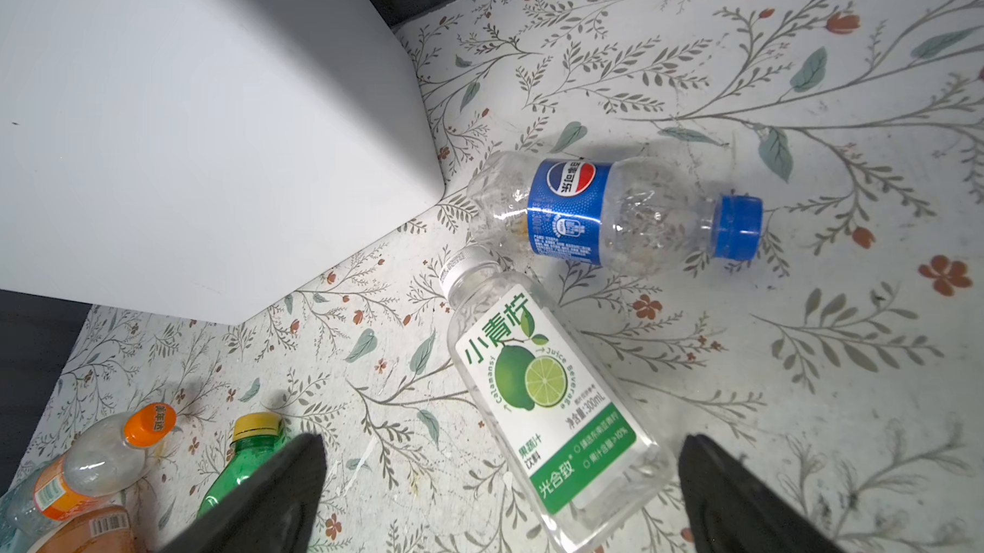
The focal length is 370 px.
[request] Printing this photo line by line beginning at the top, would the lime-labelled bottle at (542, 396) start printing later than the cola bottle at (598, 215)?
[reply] Yes.
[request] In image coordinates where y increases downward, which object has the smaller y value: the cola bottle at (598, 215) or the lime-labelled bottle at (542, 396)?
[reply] The cola bottle.
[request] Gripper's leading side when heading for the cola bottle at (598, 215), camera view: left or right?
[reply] Right.
